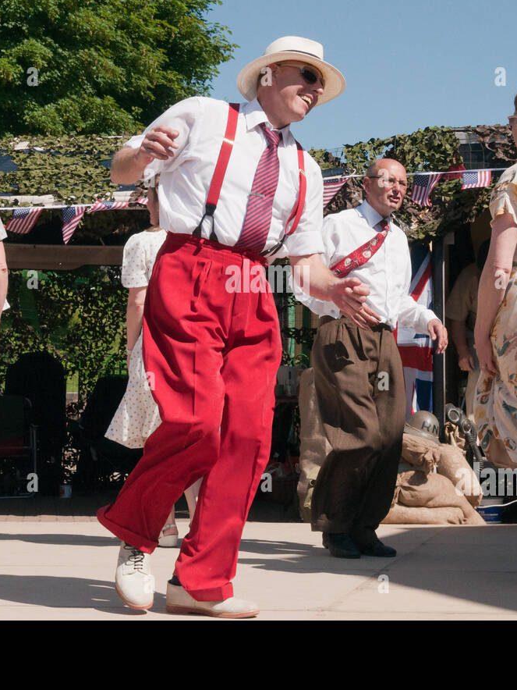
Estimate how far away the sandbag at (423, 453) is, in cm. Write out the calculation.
Endpoints: (401, 447), (440, 458)
True span ≈ 28.6 cm
Span in the image = √((440 - 401)² + (458 - 447)²) = 41 px
Focal length ≈ 1110 px
Depth = focal length × true span / span in the image = 1110 × 28.6 / 41 = 774.3 cm
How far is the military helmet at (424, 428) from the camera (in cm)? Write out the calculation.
Endpoints: (404, 427), (440, 428)
True span ≈ 26.6 cm
Span in the image = √((440 - 404)² + (428 - 427)²) = 36 px
Depth = focal length × true span / span in the image = 1110 × 26.6 / 36 = 820.2 cm
